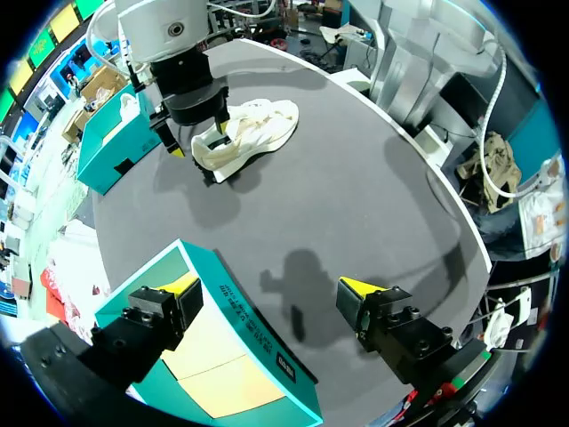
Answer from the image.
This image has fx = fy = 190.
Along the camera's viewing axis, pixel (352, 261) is 35.4 centimetres out.
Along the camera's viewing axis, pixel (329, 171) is 42.1 centimetres out.
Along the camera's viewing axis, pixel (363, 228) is 37.4 centimetres out.
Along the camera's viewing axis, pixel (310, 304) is 33.2 centimetres out.
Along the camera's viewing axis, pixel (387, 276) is 33.7 centimetres out.
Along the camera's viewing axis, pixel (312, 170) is 42.4 centimetres out.
